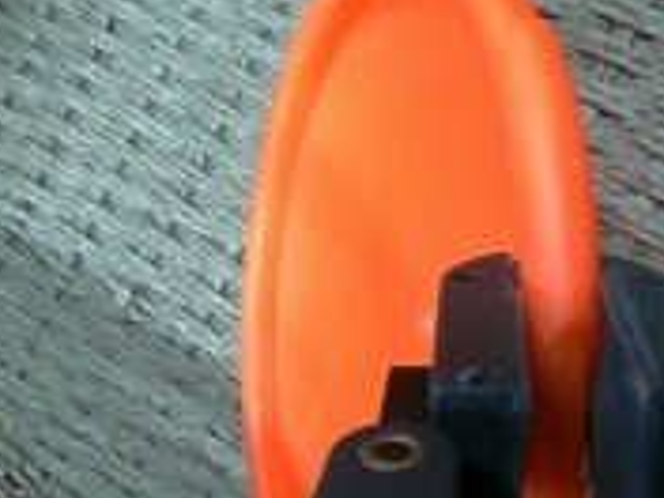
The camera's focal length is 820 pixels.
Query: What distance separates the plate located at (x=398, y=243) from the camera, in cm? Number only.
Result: 18.3
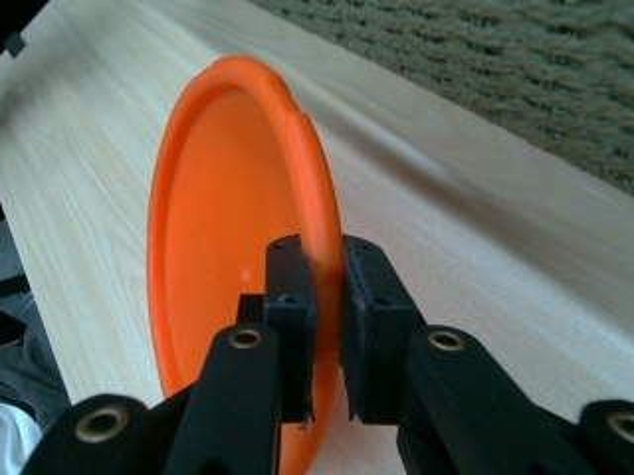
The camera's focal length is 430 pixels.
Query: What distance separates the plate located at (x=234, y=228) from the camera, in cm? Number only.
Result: 17.0
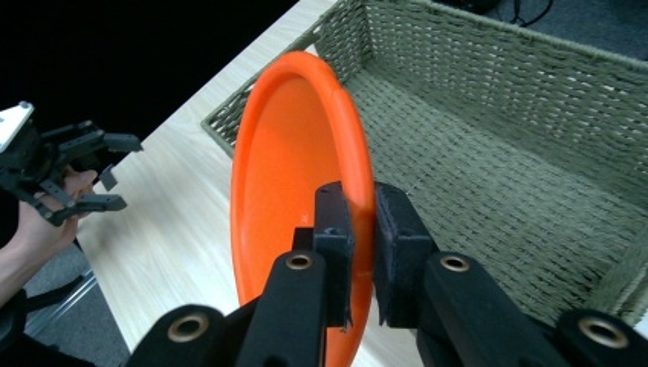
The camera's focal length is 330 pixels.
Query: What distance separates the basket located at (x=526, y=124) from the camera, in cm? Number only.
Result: 37.2
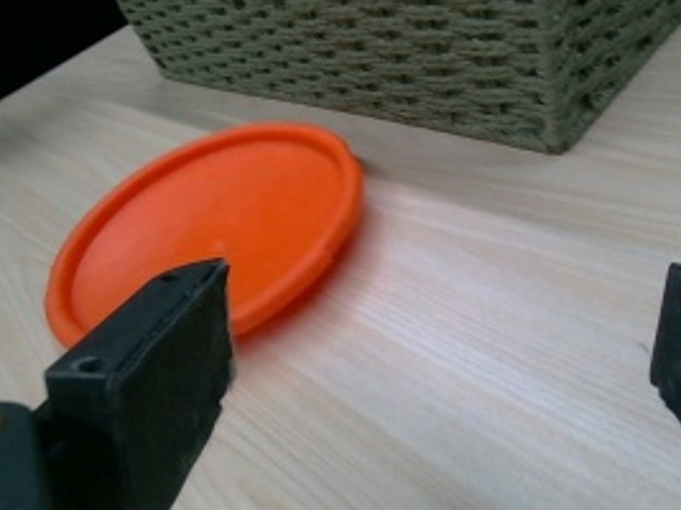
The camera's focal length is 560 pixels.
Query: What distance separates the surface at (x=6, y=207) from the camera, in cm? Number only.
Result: 40.6
